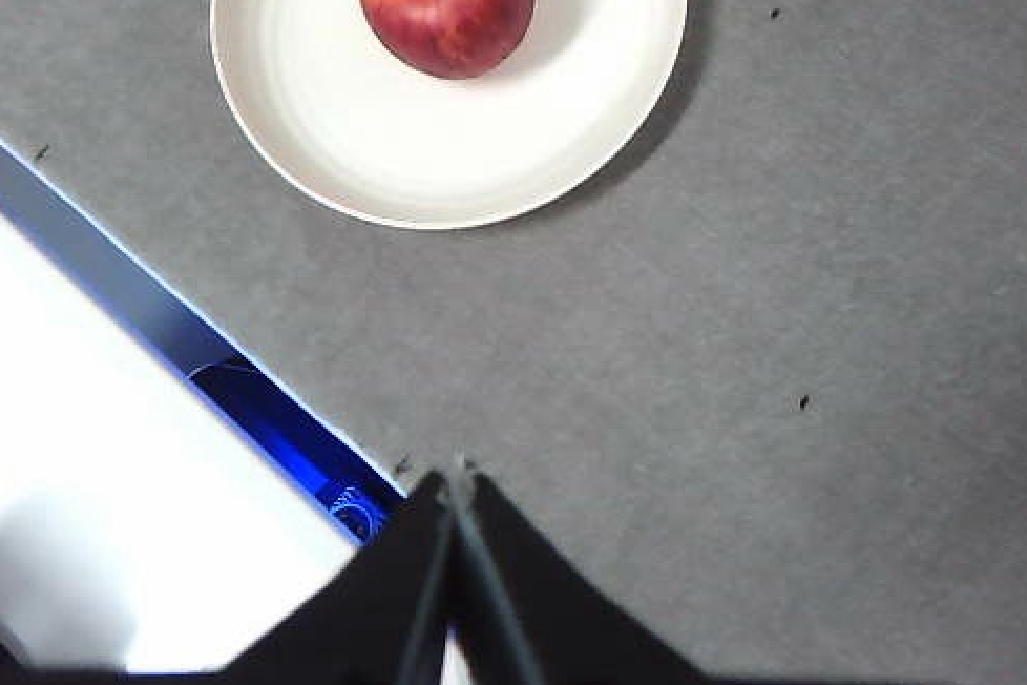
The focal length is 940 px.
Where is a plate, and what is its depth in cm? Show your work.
Pixel: (404, 148)
Endpoints: (211, 17), (683, 17)
Span in the image = 683 - 211 = 472 px
Real span ≈ 20.2 cm
Depth = focal length · real span / span in the image = 940 · 20.2 / 472 = 40.2 cm
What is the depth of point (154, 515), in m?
0.393
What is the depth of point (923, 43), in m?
0.394
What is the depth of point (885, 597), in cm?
35.6
